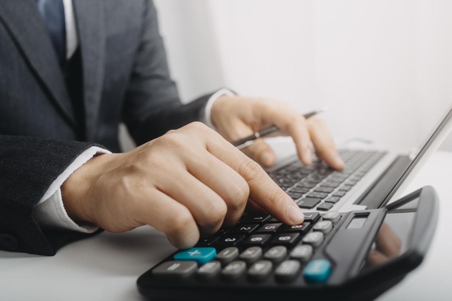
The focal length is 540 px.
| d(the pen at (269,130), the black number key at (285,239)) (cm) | 31.9 |
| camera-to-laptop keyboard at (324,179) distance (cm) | 54.0 |
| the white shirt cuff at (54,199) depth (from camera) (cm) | 40.7 |
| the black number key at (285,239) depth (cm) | 33.8 |
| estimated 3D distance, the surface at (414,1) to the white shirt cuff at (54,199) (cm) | 68.7 |
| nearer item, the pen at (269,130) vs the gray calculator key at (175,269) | gray calculator key |
